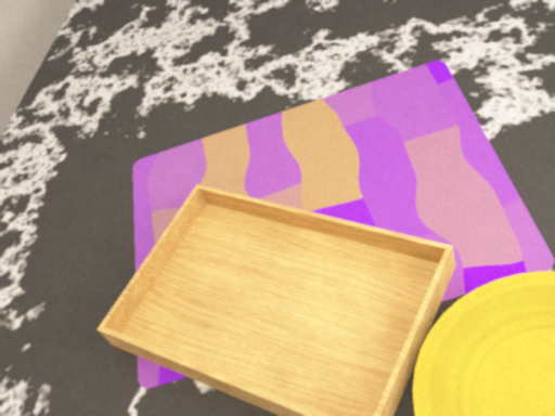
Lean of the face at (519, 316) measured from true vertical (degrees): 66
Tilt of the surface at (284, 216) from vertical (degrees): 0
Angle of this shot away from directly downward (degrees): 43
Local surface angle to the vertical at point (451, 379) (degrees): 71
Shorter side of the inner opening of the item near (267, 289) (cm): 14.7
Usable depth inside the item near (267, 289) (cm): 2.2
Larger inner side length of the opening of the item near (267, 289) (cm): 22.8
